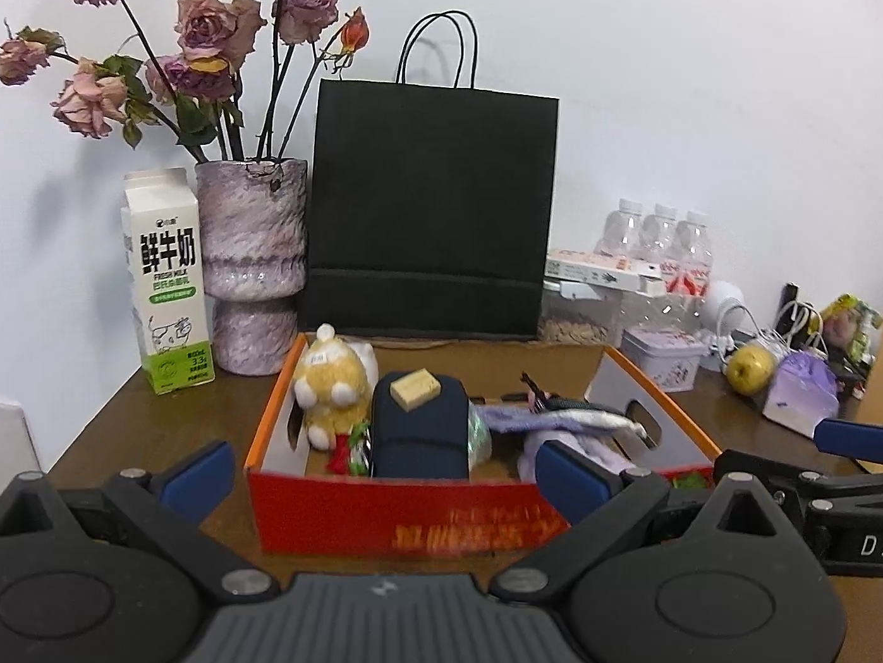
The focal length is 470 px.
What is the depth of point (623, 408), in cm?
41.5
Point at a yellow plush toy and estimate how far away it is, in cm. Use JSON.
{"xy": [337, 373], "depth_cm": 34.5}
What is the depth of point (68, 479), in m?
0.314
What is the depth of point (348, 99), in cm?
43.3
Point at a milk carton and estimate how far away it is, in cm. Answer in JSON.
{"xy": [161, 207], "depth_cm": 41.3}
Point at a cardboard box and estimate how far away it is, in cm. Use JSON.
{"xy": [305, 513], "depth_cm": 26.1}
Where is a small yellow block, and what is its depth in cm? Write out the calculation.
Location: (418, 387)
Edge pixels: (394, 400), (436, 379)
Size in the image = sqrt((436 - 394)**2 + (400 - 379)**2) = 47 px
Physical size ~ 3.5 cm
Distance from the camera = focal length * physical size / size in the image = 470 * 3.5 / 47 = 35.0 cm
